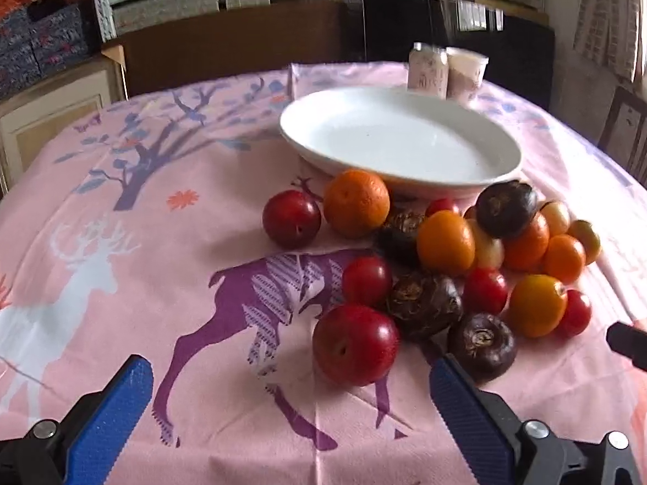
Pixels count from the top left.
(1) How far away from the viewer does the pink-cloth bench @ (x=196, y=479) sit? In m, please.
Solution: I'd say 0.131 m.
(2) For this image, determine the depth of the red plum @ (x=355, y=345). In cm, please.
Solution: The camera is 14.6 cm from the red plum @ (x=355, y=345).
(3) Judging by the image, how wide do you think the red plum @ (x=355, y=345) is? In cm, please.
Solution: It's about 4.1 cm across.
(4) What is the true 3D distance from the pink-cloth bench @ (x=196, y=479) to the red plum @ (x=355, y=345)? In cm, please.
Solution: Somewhere around 9.8 cm.
